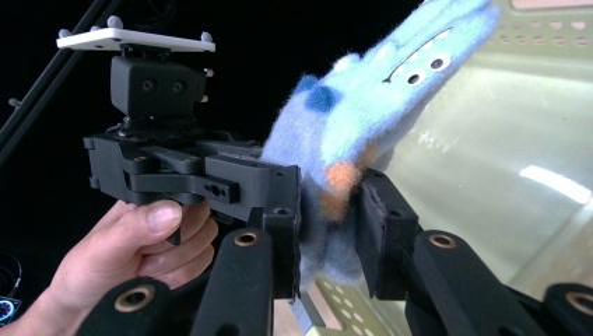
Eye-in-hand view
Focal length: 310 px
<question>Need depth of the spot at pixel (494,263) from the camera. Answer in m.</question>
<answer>0.213 m.</answer>
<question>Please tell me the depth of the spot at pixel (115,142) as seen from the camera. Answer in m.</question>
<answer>0.149 m.</answer>
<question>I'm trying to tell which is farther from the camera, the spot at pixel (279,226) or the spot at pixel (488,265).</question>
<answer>The spot at pixel (488,265).</answer>
